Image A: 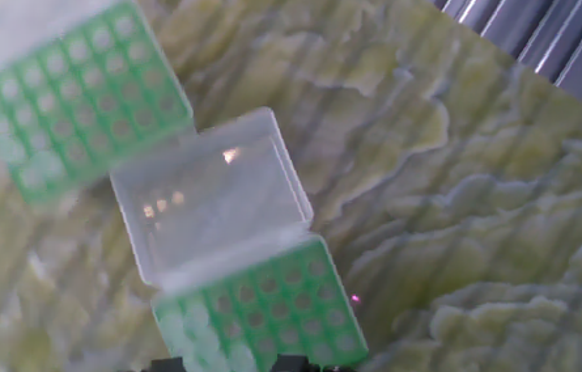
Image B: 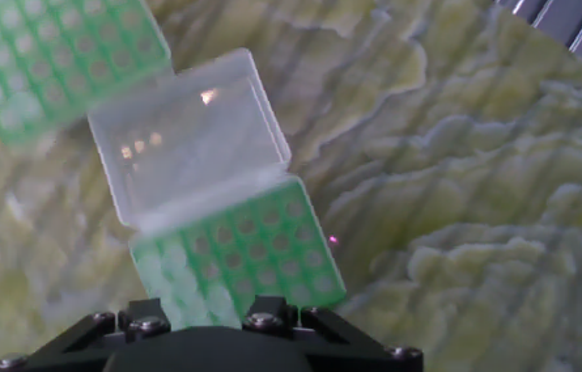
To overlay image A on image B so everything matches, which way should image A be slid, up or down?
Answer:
Up.
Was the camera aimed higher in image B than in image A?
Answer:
No.
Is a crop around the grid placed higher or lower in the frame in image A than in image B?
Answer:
Lower.
